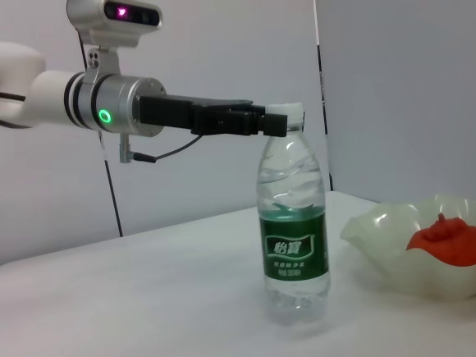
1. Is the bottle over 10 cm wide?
Nope.
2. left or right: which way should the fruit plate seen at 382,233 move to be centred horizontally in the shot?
Left.
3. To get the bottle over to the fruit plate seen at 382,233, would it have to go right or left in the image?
Right.
